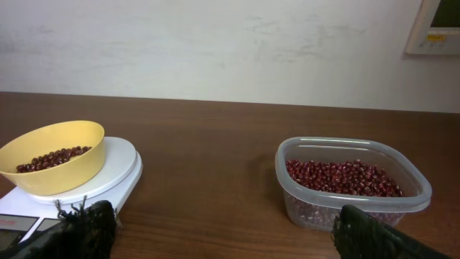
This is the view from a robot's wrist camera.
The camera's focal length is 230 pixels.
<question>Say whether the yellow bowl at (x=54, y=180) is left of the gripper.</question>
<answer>Yep.</answer>
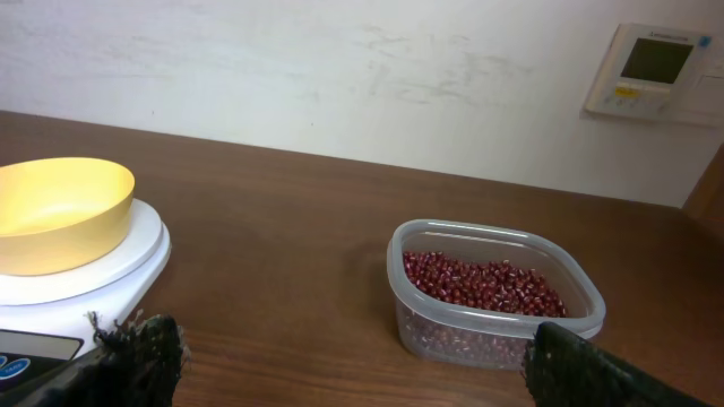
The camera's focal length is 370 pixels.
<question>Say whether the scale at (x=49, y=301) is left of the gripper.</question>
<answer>Yep.</answer>
